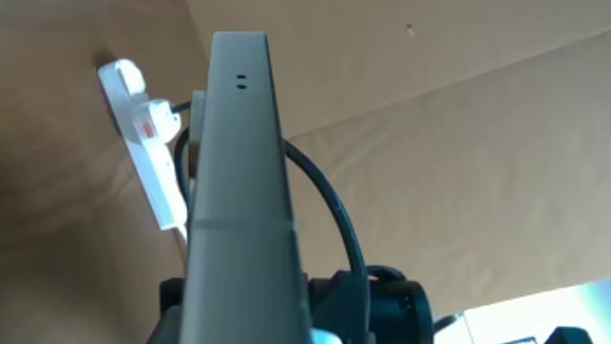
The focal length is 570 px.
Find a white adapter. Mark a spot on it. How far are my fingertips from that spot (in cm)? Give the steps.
Where the fingertips would meet: at (243, 338), depth ≈ 9.5 cm
White adapter: at (149, 124), depth ≈ 64.6 cm
Ahead = object depth - fingertip depth = 64.6 - 9.5 = 55.1 cm
Right of the fingertips ≈ -11.3 cm
Down from the fingertips ≈ -4.8 cm
Straight-line distance = √(ahead² + right² + down²) = √(55.1² + (-11.3)² + (-4.8)²) = 56.5 cm
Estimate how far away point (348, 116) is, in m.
1.03
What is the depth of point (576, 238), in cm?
95.6
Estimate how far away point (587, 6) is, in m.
0.89
